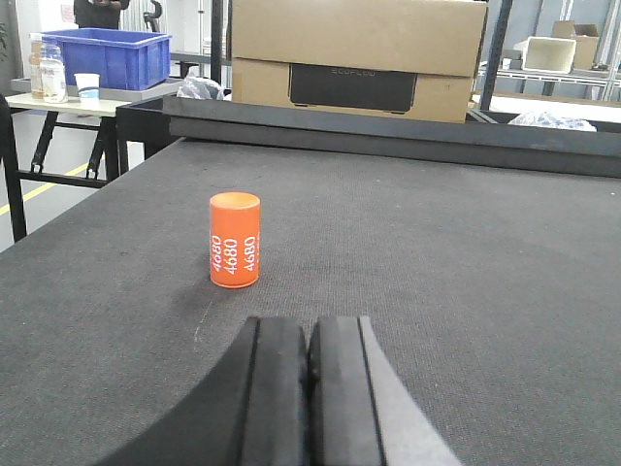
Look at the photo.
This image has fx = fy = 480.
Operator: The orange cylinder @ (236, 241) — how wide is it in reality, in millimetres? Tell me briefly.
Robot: The orange cylinder @ (236, 241) has a width of 44 millimetres.
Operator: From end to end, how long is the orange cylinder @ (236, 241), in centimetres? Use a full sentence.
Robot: Measured end to end, the orange cylinder @ (236, 241) is approximately 9.0 centimetres.
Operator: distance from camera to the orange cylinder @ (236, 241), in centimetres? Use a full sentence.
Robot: Relative to the camera, the orange cylinder @ (236, 241) sits at a depth of 42.6 centimetres.
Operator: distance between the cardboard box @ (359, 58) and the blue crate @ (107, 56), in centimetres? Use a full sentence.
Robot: Measured point to point, the cardboard box @ (359, 58) and the blue crate @ (107, 56) are 91.1 centimetres apart.
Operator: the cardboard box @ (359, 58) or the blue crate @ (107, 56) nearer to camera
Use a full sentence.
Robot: Of the cardboard box @ (359, 58) and the blue crate @ (107, 56), the shallower in depth is the cardboard box.
